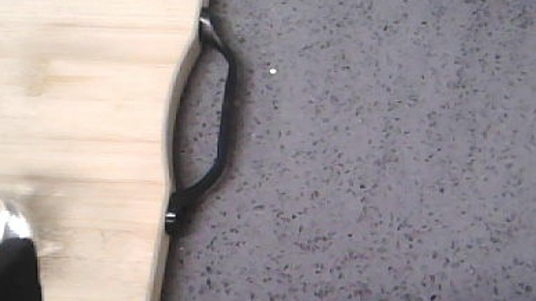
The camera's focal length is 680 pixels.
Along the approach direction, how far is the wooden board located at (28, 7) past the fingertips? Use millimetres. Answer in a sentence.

Counting only the direction the gripper points, the wooden board located at (28, 7) is ahead of the jaw tips by 228 mm.

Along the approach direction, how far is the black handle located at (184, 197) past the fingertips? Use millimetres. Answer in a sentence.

Counting only the direction the gripper points, the black handle located at (184, 197) is ahead of the jaw tips by 153 mm.

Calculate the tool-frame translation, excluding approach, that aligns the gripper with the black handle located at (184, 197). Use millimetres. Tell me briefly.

The gripper should go 49 mm left and 70 mm down.

